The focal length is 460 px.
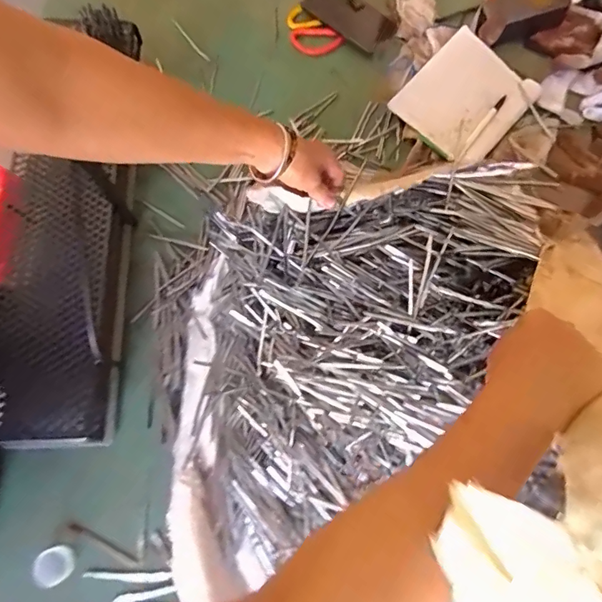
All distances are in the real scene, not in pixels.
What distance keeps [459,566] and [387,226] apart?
406 millimetres

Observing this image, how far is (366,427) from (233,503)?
7.87 inches

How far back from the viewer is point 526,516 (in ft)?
0.71

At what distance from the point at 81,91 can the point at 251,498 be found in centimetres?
46.9

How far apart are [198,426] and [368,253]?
31.7 cm

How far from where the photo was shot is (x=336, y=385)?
529 mm

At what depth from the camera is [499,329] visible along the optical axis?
0.48 meters

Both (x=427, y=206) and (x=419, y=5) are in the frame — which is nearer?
(x=427, y=206)

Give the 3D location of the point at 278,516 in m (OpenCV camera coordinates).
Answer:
(-0.027, 0.259, 0.552)

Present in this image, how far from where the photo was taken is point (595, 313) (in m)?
0.46

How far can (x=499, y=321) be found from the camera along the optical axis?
48.7 centimetres

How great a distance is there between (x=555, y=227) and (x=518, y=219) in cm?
3.9

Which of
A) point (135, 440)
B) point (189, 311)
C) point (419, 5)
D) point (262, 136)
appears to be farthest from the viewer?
point (419, 5)

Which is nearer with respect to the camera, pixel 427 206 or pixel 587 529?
pixel 587 529

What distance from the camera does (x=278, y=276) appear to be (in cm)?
59.2

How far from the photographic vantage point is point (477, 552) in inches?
9.04

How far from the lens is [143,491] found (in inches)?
26.79

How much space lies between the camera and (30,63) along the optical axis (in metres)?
0.28

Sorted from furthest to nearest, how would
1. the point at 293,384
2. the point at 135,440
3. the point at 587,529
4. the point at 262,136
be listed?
the point at 135,440, the point at 293,384, the point at 262,136, the point at 587,529

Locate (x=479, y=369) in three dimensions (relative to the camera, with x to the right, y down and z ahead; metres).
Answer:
(0.193, 0.074, 0.496)

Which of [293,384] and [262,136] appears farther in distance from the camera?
[293,384]

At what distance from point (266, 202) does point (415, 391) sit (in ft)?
0.96

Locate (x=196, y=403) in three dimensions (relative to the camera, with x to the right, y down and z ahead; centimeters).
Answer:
(-14.1, 13.7, 61.7)
